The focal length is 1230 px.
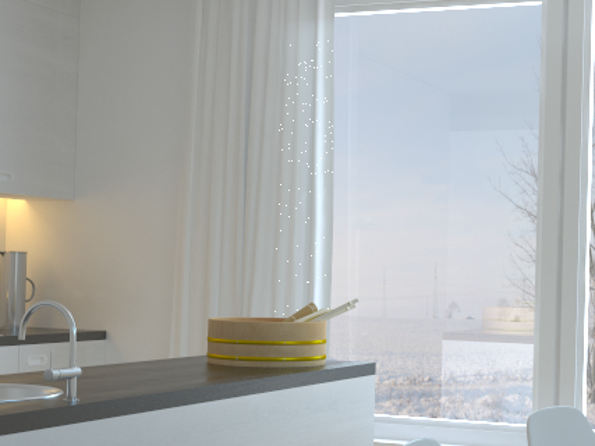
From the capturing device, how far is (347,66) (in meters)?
5.39

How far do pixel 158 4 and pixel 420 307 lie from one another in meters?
1.85

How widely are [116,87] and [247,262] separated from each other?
1.12m

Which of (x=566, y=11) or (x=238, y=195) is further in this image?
(x=238, y=195)

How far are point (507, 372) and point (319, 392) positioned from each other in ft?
5.05

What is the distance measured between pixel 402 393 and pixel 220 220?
1095 millimetres

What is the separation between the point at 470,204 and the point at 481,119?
0.36 meters

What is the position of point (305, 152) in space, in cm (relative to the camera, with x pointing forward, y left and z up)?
(531, -4, 30)

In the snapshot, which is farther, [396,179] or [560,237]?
[396,179]

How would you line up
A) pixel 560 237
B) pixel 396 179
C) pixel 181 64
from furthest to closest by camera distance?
pixel 181 64 > pixel 396 179 > pixel 560 237

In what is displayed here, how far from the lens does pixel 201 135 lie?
18.2 ft

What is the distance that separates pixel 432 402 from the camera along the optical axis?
5.13m

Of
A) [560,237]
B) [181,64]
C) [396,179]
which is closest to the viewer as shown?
[560,237]

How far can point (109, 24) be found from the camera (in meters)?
5.85

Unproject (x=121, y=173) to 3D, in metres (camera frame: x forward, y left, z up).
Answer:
(5.78, 0.80, 0.22)

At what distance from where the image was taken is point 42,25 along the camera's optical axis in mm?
5702

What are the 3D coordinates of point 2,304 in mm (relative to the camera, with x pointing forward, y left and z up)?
(5774, 1334, -374)

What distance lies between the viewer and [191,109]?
18.2 feet

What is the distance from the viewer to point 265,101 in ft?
17.6

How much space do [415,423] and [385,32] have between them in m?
1.67

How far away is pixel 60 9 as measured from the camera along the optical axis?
229 inches

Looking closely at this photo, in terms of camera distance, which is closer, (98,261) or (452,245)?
(452,245)

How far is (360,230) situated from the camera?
17.5 feet
